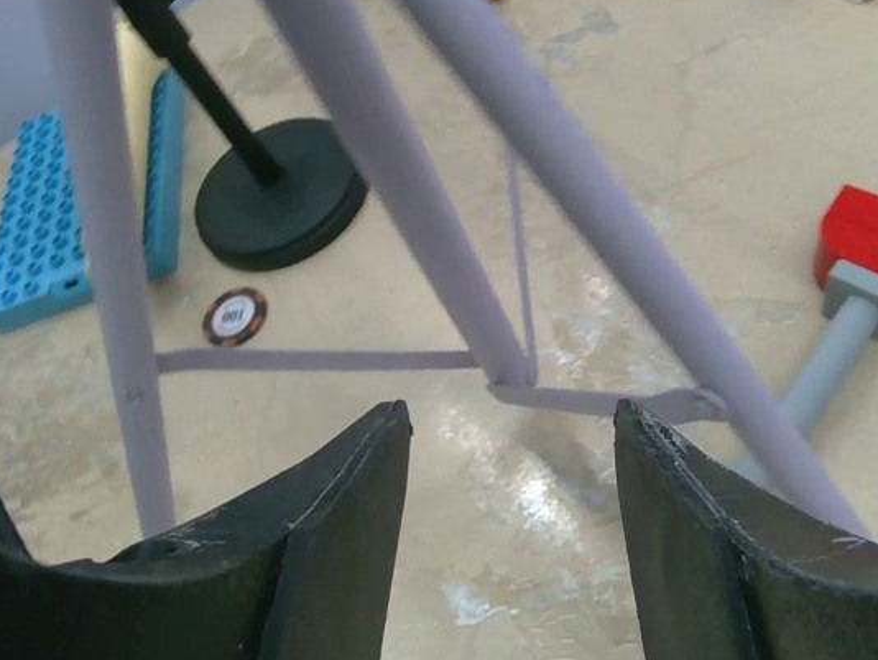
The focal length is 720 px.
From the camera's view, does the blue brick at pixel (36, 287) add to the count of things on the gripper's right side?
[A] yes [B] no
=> [B] no
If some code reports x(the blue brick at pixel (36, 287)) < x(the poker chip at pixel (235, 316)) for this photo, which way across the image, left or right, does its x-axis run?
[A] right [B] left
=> [A] right
